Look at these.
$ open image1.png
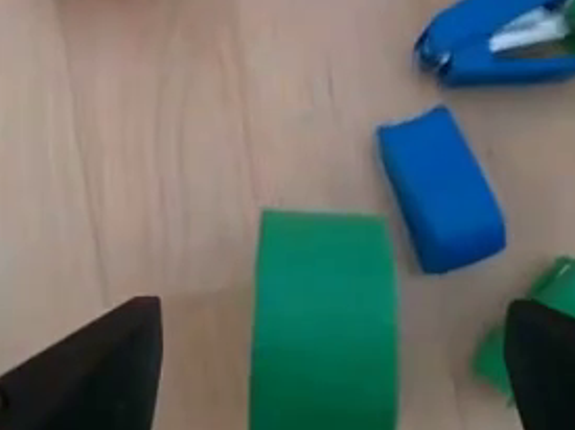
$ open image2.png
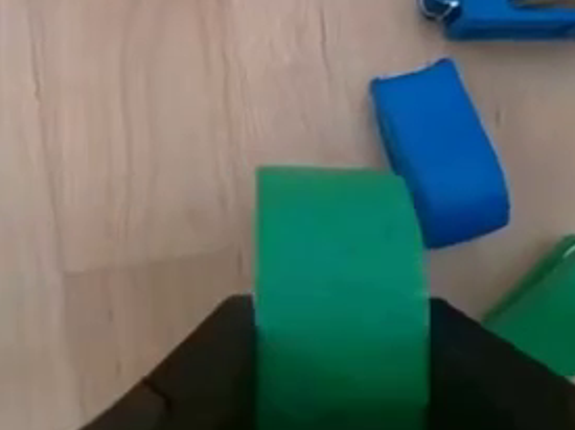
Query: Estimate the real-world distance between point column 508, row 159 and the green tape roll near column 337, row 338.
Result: 8.3 centimeters
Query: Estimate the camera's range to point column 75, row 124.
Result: 15.2 centimeters
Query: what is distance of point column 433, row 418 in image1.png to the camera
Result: 16.8 centimeters
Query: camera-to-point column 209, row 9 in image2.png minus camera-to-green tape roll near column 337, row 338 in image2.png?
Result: 6.2 centimeters
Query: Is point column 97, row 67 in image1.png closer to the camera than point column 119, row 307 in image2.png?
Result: no
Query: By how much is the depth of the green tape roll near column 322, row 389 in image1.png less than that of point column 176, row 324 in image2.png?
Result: 4.1 centimeters
